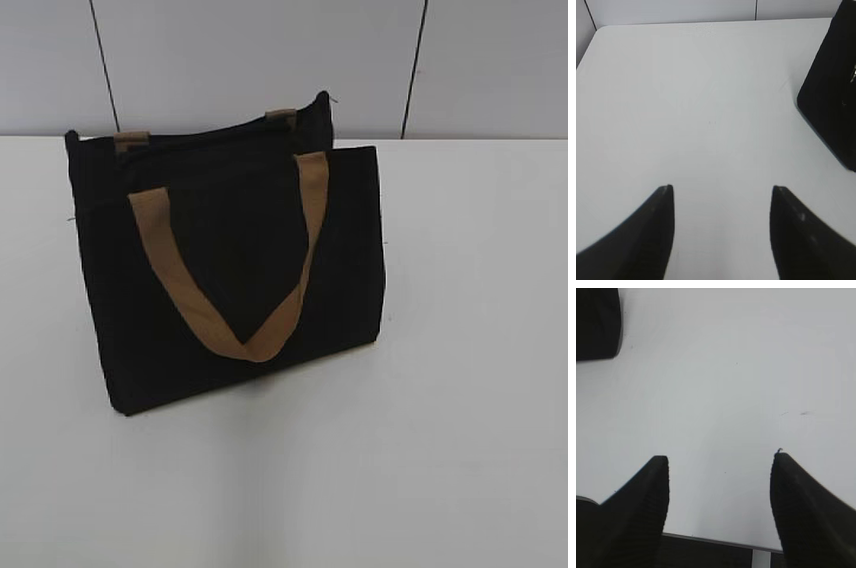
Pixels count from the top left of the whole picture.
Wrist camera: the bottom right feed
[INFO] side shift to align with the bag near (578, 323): Left 18 cm.
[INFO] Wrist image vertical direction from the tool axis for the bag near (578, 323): Up.
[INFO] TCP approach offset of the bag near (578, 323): 30 cm.
